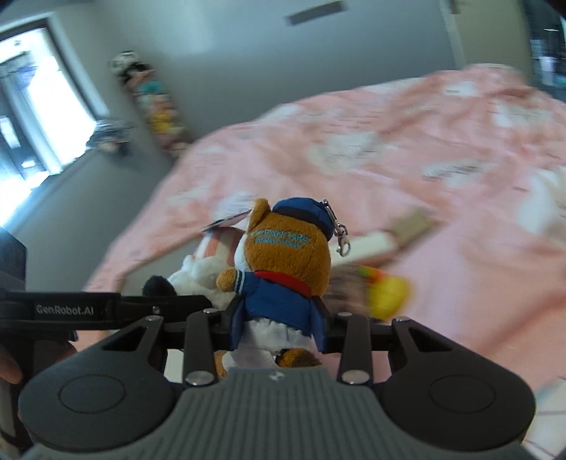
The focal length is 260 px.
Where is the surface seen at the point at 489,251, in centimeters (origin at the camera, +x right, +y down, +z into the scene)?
(22.6, 1.4, 21.5)

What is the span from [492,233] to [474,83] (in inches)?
33.55

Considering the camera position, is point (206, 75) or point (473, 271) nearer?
point (473, 271)

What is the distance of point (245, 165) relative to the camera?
2.253ft

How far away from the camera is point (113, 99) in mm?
1632

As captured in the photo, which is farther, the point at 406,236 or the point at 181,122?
the point at 181,122

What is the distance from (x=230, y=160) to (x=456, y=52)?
1857mm

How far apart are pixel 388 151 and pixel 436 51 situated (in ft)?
5.28

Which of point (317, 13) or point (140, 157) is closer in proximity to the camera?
point (317, 13)

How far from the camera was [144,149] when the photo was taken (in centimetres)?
192.3

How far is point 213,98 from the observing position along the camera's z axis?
6.287 ft

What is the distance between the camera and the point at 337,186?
0.55 metres

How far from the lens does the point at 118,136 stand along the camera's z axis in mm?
1539

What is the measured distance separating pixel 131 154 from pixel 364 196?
6.334ft

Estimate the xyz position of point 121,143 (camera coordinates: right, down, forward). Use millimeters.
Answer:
(-1102, -673, 1588)

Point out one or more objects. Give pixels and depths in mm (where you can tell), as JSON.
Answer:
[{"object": "brown plush animal", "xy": [283, 255], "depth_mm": 134}, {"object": "white plush toy", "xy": [198, 269]}, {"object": "bed cover", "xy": [425, 159], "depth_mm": 503}, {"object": "metal clip", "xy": [341, 234]}, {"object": "yellow toy", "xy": [386, 294], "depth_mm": 307}]

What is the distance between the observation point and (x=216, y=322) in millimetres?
95

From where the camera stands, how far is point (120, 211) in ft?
5.41
